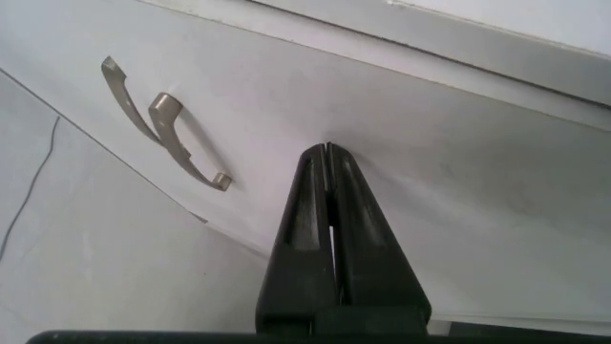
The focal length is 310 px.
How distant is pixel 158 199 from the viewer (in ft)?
2.994

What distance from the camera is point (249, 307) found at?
0.809m

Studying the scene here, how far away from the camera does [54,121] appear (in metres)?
1.063

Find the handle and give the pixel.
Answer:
(173,141)

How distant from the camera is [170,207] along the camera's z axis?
892 mm

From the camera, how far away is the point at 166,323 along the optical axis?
798 millimetres

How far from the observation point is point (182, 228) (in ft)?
2.884
